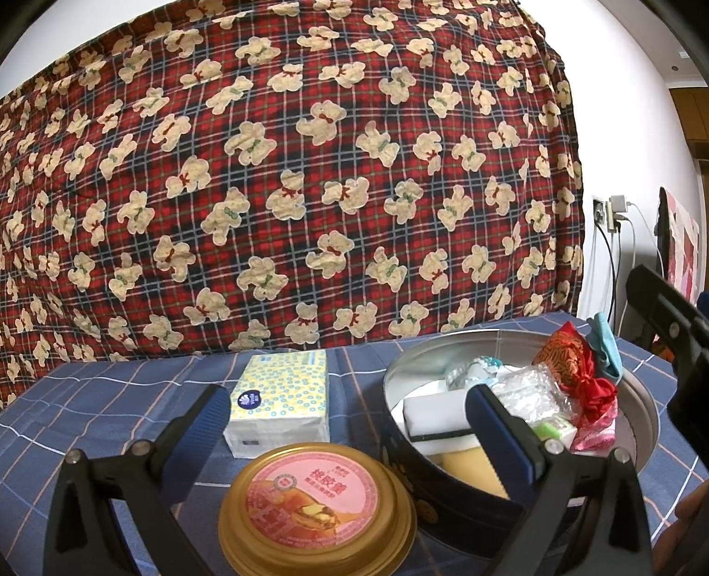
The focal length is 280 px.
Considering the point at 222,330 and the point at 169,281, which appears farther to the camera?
the point at 222,330

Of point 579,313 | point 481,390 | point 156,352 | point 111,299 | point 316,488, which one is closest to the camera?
point 481,390

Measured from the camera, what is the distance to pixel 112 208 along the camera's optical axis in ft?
1.05

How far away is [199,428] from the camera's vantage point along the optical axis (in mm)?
76

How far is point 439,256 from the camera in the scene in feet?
1.60

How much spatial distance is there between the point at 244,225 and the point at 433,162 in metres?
0.32

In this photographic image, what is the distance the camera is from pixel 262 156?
36.7 centimetres

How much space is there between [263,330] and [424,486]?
36.6cm

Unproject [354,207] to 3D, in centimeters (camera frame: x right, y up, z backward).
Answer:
(0.0, 12.5, -42.6)

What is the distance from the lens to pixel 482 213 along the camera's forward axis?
0.48 metres

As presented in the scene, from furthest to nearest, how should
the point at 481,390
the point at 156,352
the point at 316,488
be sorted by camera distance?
the point at 156,352 > the point at 316,488 > the point at 481,390

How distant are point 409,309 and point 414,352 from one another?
20.7 cm

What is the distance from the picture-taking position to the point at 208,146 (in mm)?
344

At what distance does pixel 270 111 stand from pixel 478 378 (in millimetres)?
441

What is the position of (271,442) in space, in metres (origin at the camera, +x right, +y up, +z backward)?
(-0.070, -0.130, -0.206)

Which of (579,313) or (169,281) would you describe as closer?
(169,281)

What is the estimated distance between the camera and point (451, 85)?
16.62 inches

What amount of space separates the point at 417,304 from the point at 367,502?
0.40m

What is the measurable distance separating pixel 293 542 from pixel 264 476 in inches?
2.08

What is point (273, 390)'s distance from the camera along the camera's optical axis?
238 mm

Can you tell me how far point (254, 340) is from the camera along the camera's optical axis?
0.44 meters

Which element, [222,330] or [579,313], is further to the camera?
[579,313]

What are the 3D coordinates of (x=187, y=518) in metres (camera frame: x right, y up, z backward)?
(-0.127, -0.173, -0.131)
